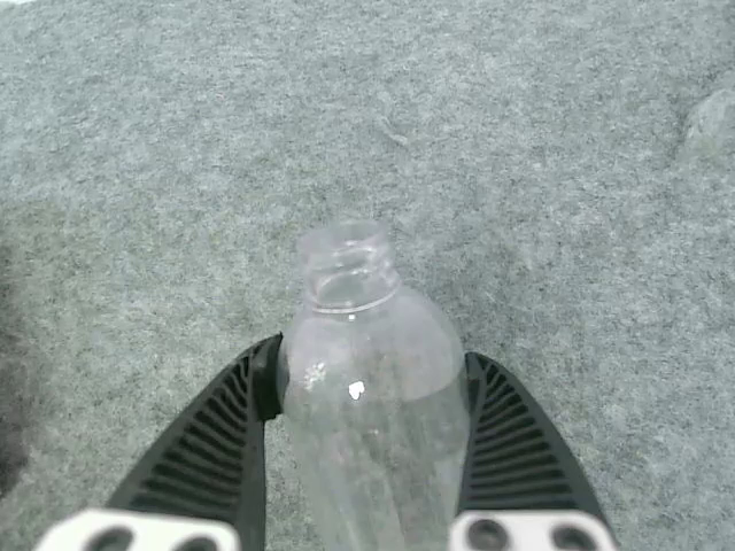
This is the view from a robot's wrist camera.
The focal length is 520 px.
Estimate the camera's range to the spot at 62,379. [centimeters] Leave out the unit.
22.3

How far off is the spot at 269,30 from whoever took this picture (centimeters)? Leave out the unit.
30.8

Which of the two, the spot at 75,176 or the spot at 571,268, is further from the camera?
spot at 75,176

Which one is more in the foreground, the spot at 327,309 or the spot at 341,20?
spot at 327,309

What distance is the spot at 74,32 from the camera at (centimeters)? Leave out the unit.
31.8

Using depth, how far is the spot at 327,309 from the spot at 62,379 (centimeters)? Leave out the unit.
15.4

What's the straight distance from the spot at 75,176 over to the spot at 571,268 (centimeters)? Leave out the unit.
24.9

